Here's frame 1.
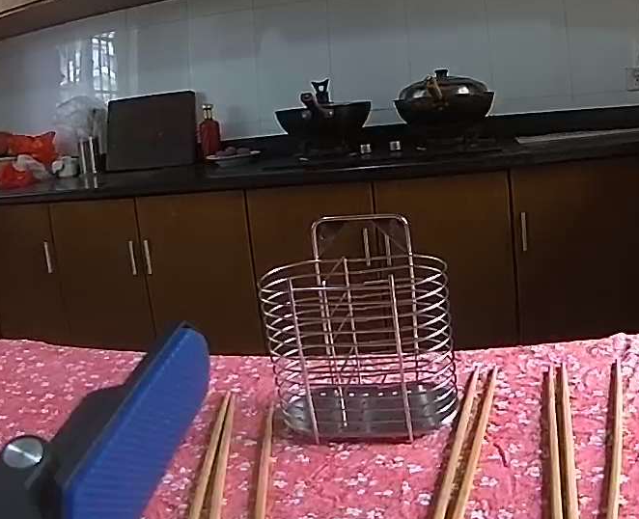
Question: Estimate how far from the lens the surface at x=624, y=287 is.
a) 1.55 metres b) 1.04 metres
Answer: a

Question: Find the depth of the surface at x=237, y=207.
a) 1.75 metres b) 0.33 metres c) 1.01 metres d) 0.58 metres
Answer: a

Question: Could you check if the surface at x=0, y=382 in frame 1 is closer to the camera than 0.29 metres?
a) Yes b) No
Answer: b

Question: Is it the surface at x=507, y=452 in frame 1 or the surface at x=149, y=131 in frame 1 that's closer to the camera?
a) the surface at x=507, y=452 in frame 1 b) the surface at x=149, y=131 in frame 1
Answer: a

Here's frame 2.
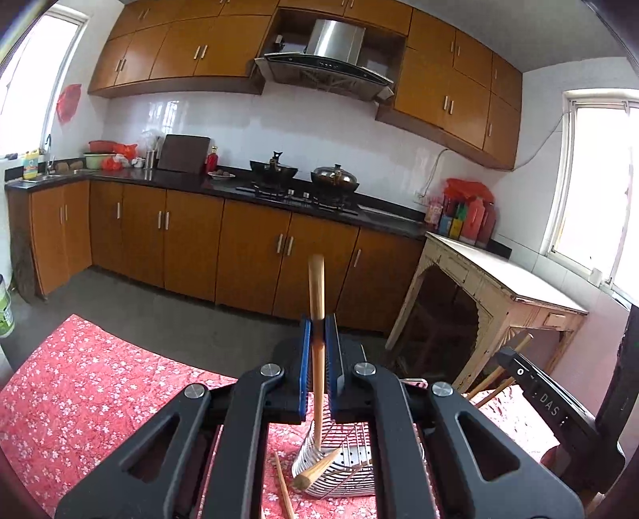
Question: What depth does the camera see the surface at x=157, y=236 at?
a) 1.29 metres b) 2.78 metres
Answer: a

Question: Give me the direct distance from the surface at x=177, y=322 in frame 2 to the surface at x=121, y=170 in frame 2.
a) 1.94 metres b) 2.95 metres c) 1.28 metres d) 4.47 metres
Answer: c

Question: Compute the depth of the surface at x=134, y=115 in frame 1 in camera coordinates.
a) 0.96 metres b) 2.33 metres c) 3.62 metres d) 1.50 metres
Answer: b

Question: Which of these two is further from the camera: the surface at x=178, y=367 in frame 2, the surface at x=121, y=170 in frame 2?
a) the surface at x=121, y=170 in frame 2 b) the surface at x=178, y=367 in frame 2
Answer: a

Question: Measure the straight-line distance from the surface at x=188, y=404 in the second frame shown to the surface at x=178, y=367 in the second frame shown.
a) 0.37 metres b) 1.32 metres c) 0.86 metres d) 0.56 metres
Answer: a

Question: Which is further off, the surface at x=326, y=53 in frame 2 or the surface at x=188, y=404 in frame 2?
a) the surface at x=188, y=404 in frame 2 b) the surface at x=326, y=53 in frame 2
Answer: b

